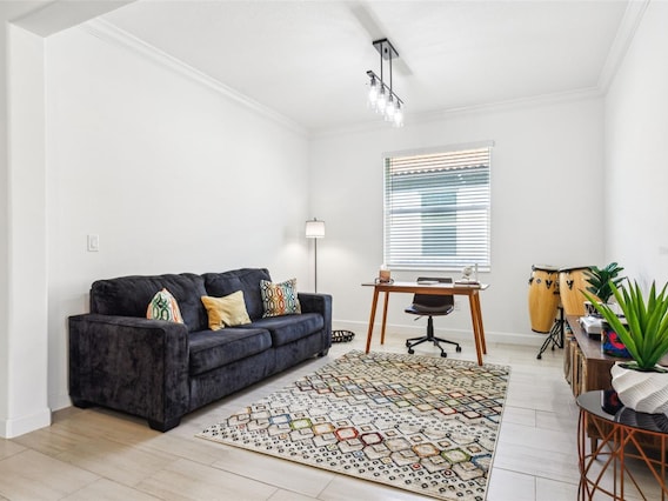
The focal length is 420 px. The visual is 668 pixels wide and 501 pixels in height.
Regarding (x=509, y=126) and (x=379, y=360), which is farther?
(x=509, y=126)

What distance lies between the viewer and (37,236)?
2.48 metres

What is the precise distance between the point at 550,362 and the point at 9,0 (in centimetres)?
487

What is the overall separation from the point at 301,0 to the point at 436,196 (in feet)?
9.87

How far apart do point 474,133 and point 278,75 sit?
2.39 meters

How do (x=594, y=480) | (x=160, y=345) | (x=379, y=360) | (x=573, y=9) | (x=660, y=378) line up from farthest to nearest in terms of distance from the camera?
(x=379, y=360) → (x=573, y=9) → (x=160, y=345) → (x=594, y=480) → (x=660, y=378)

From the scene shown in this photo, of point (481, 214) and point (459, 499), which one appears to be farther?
point (481, 214)

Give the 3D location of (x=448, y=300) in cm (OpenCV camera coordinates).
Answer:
(122, 53, 453)

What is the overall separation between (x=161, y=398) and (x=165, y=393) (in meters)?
0.04

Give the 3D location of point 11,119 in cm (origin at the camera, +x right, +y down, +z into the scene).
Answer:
(-183, -74, 237)

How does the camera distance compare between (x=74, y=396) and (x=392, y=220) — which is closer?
(x=74, y=396)

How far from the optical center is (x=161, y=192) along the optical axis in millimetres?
3602

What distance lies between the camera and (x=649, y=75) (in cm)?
279

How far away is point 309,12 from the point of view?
295 centimetres

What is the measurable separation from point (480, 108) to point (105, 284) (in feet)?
14.0

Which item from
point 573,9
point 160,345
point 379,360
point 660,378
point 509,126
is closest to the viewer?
point 660,378

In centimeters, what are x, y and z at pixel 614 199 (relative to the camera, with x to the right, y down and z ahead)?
(257, -47, 395)

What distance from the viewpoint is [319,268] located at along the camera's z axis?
19.3 ft

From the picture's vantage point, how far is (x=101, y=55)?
3112 mm

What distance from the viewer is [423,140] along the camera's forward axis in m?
5.24

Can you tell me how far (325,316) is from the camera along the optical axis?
417 centimetres

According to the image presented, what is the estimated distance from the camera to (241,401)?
2.96 meters

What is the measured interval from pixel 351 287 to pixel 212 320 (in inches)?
102
